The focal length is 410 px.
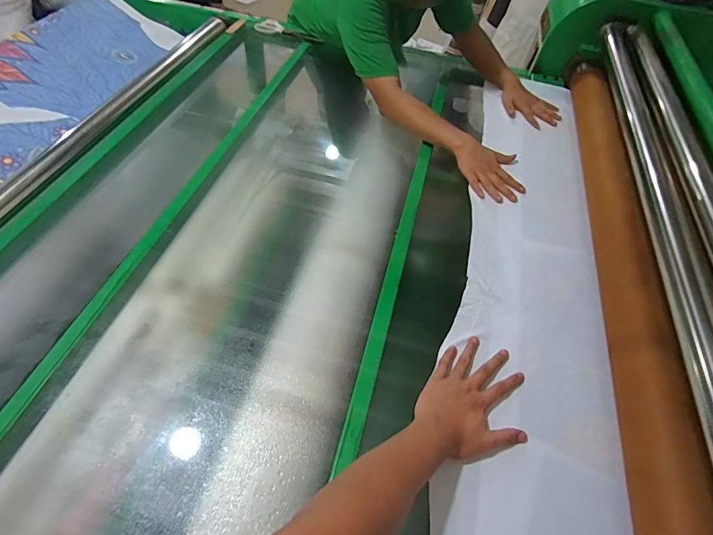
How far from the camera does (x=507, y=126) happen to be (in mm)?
1067

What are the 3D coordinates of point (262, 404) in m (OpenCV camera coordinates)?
(-0.143, 0.207, 0.622)

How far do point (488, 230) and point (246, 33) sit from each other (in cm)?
105.4

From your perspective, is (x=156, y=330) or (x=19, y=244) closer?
(x=19, y=244)

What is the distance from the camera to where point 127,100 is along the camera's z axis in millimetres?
1056

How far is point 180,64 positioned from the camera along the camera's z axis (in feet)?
3.845

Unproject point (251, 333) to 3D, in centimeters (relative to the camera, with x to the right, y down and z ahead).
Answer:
(-26.6, 16.7, 103.7)

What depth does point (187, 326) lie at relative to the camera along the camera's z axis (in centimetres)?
98.7

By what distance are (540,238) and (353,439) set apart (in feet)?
1.853

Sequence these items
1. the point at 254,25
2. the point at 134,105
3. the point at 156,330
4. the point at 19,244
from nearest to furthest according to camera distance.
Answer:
the point at 19,244, the point at 156,330, the point at 134,105, the point at 254,25

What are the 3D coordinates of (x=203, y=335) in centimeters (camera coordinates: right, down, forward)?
(-38.0, 16.9, 101.3)

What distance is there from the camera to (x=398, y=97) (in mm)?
1037

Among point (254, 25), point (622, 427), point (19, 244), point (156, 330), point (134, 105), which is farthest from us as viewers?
point (254, 25)

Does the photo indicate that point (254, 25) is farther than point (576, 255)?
Yes

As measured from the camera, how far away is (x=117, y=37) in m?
1.310

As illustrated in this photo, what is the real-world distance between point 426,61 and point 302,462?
132.6 centimetres

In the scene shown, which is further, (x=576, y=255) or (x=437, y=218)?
(x=437, y=218)

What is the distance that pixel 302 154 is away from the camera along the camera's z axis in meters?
1.444

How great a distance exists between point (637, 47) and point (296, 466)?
49.42 inches

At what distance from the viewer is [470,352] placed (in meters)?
0.676

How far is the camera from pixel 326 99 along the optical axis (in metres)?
1.407

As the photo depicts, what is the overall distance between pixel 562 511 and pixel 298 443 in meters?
0.363

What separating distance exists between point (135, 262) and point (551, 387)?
750 millimetres
